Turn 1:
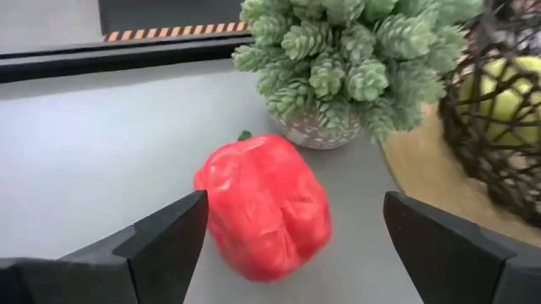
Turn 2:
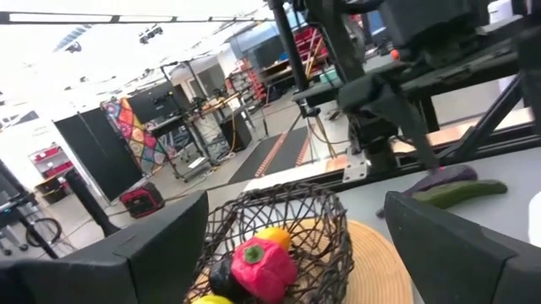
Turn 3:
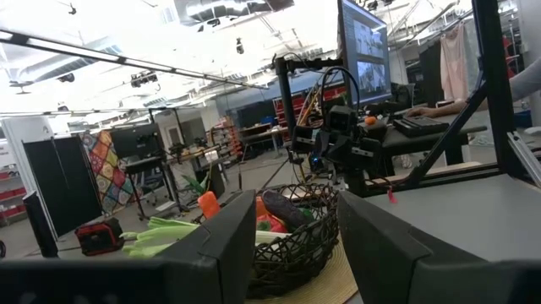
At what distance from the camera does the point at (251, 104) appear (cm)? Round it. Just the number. 491
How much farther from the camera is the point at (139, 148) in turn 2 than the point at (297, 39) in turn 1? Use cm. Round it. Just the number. 470
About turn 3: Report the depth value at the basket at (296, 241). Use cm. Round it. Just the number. 38
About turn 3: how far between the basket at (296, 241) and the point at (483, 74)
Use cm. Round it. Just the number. 59
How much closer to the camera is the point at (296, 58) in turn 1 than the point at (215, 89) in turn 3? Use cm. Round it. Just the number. 485
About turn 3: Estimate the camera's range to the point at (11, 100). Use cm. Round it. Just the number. 382
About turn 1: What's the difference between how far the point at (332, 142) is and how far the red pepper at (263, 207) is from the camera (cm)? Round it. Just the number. 6
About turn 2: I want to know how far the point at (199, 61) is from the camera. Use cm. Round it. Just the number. 502
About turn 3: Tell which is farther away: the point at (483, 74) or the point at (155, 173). point at (155, 173)
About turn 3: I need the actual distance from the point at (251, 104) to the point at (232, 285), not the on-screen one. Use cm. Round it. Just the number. 495
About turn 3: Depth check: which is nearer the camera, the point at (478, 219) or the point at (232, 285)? point at (232, 285)
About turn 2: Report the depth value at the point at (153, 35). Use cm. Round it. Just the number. 474
